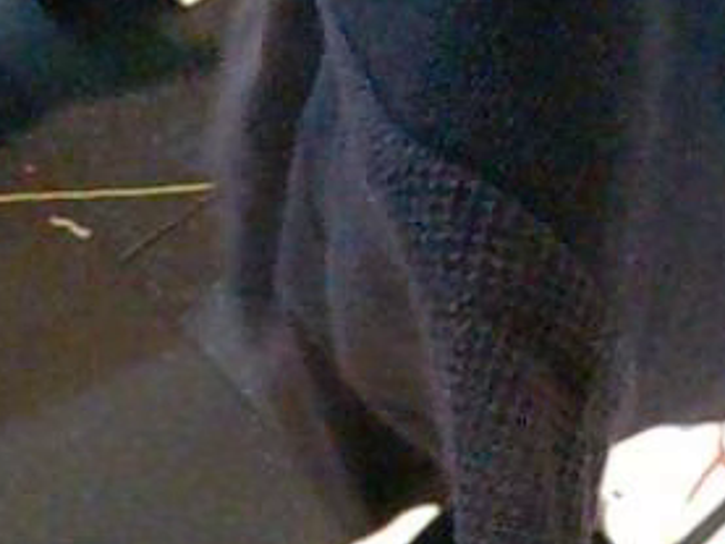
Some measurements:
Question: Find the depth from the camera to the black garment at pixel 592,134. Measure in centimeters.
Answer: roughly 6.7 centimeters

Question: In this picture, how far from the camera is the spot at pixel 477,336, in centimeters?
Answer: roughly 6.5 centimeters

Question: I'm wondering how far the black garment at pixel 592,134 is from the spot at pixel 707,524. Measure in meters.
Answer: roughly 0.746 meters

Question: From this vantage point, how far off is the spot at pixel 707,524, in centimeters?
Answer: roughly 74.8 centimeters

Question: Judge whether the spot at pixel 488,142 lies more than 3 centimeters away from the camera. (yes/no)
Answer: yes

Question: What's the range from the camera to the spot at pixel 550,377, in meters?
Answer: roughly 0.064 meters

